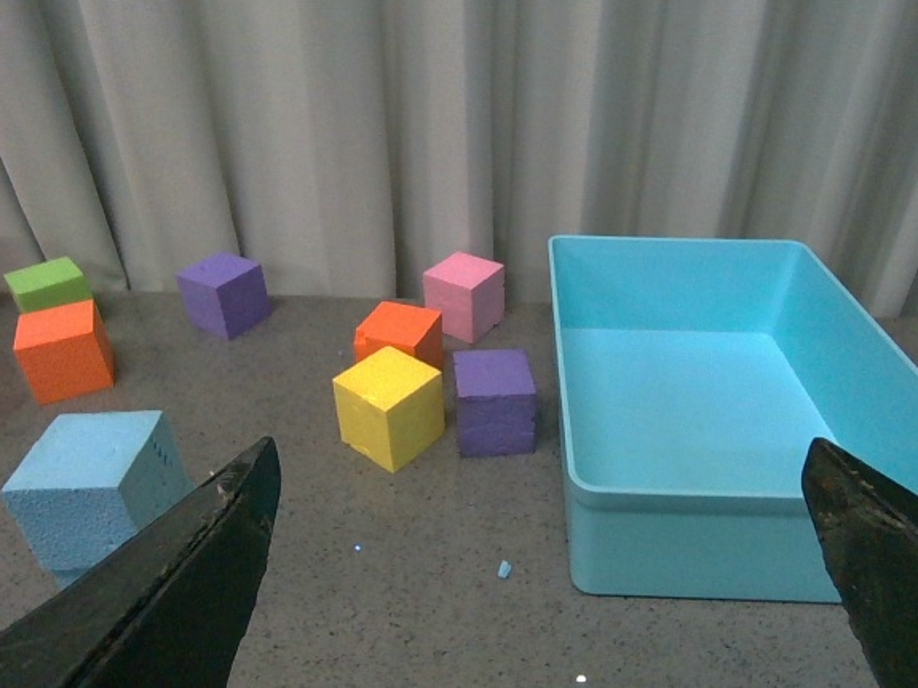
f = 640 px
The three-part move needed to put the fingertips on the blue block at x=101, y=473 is 0.198 m left, 0.160 m down and 0.159 m forward.
